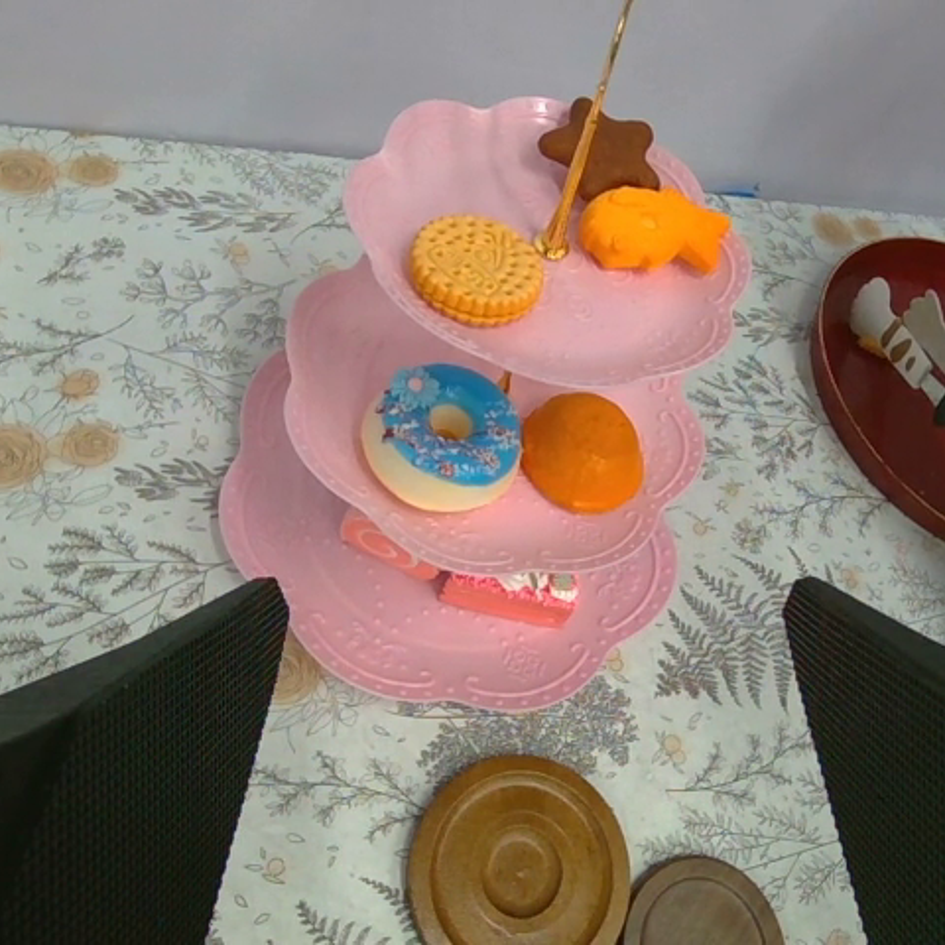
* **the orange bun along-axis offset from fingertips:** 17.0cm
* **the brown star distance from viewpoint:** 33.9cm
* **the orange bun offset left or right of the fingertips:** right by 1.7cm
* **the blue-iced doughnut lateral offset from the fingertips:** left by 4.6cm
